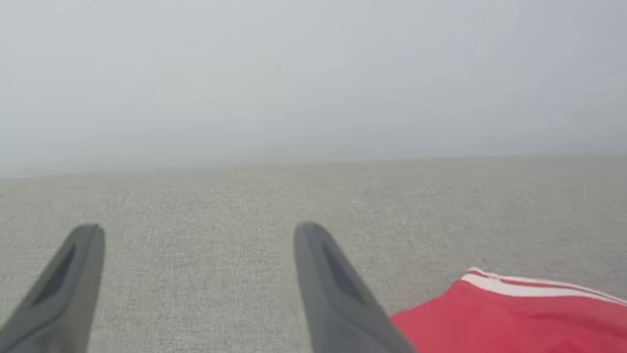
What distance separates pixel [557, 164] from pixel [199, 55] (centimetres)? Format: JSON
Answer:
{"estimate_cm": 36.1}
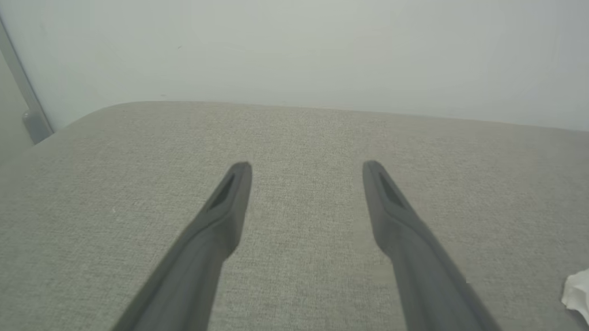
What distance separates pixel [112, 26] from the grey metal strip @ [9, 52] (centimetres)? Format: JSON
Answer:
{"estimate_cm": 27.6}
